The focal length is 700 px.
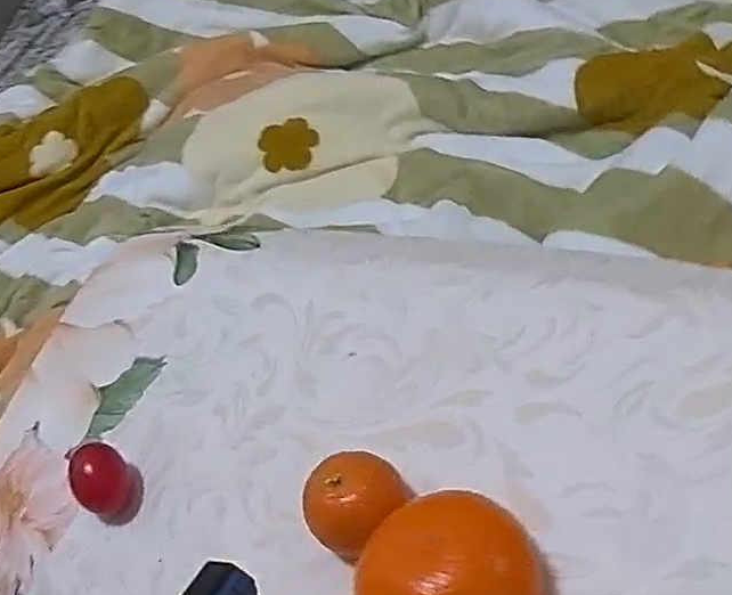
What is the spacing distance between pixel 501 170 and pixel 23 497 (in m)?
0.474

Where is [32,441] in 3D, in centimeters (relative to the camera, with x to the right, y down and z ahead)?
(-18.6, 7.1, 34.7)

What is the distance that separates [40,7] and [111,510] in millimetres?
1335

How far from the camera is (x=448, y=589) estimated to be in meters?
0.183

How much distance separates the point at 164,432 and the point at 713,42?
643mm

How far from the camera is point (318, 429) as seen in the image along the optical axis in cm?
28.5

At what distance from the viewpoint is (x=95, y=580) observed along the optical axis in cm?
27.7

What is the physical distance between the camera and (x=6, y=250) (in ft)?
2.813

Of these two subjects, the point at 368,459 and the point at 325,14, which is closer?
the point at 368,459

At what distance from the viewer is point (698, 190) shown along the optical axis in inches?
17.72

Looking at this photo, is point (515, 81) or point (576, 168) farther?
point (515, 81)

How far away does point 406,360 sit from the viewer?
29.1 cm

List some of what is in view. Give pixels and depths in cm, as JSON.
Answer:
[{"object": "floral tablecloth", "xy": [635, 404], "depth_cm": 24.2}]

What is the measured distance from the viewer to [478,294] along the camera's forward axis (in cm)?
30.2

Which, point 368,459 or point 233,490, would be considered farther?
point 233,490

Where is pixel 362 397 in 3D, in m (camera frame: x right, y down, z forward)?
(-0.002, 0.041, 0.288)

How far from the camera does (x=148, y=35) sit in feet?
3.310

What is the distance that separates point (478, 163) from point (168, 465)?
436mm
